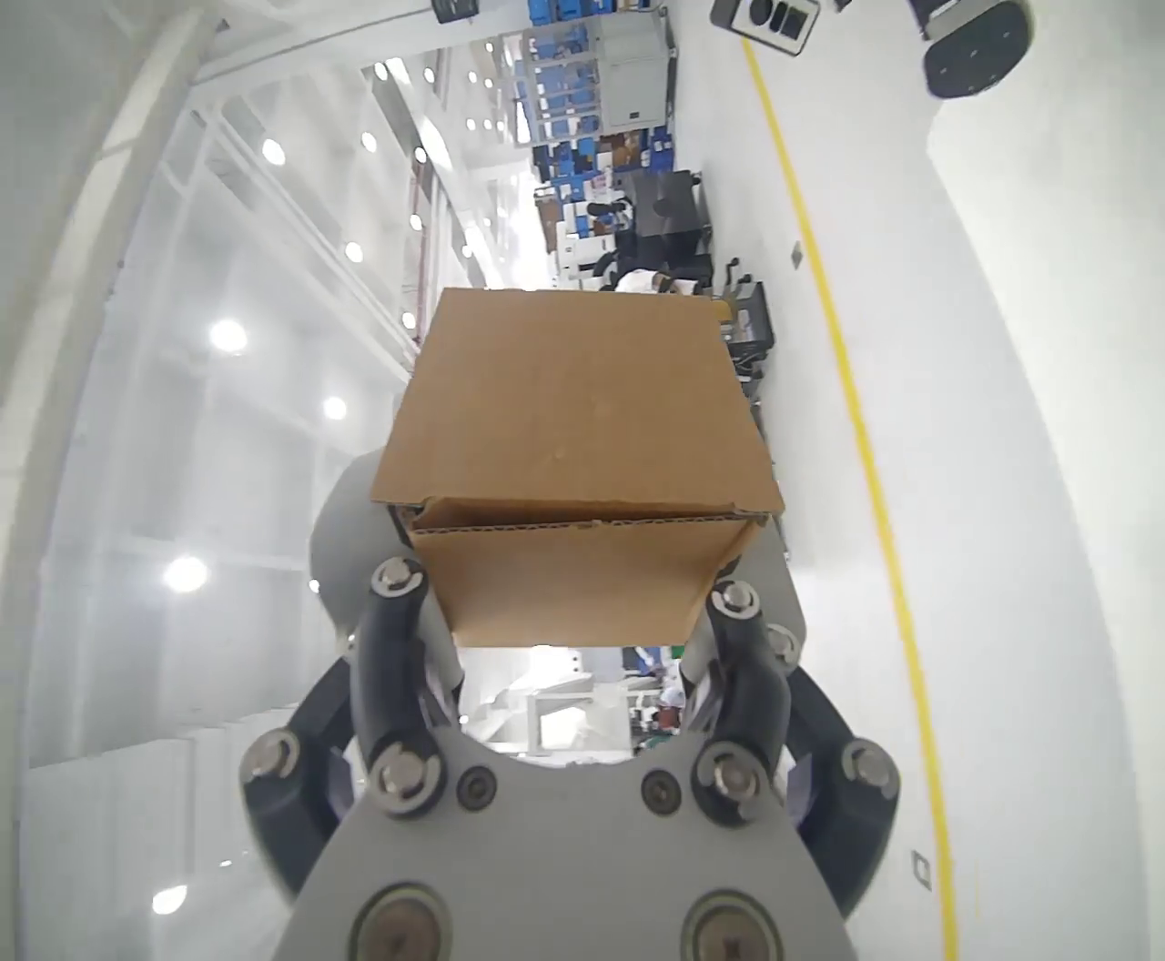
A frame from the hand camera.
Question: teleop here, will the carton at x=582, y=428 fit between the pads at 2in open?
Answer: no

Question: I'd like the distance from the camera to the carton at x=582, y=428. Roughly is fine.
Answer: 4in

